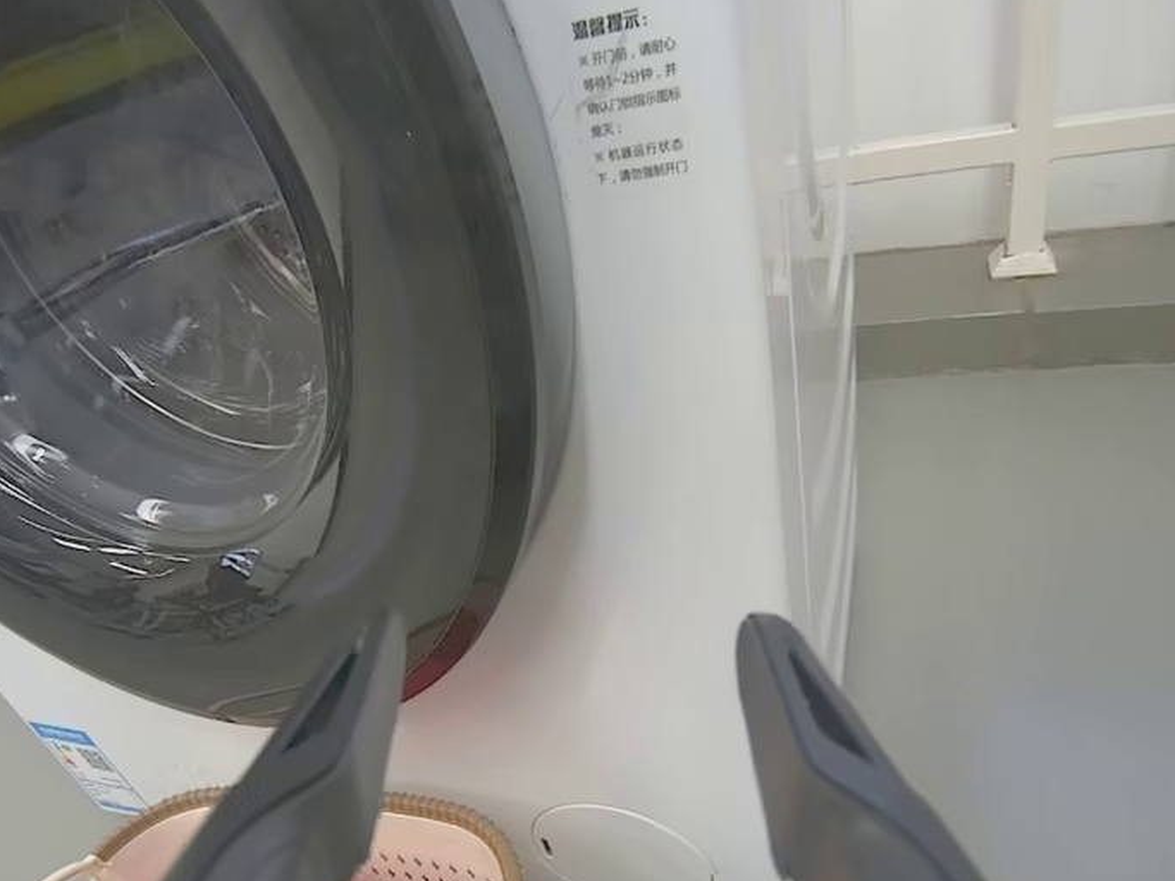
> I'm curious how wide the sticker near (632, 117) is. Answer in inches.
1.2 inches
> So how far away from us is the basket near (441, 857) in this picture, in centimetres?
46.7 centimetres
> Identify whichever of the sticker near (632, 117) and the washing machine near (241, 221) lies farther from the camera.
the washing machine
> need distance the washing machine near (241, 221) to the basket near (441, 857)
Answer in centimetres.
34.7 centimetres
